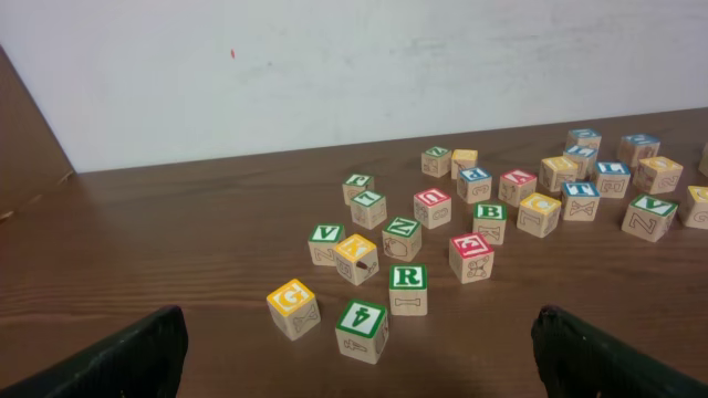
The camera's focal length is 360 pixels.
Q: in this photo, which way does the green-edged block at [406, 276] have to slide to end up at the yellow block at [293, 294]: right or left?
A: left
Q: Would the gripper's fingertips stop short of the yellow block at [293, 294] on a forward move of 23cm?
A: no
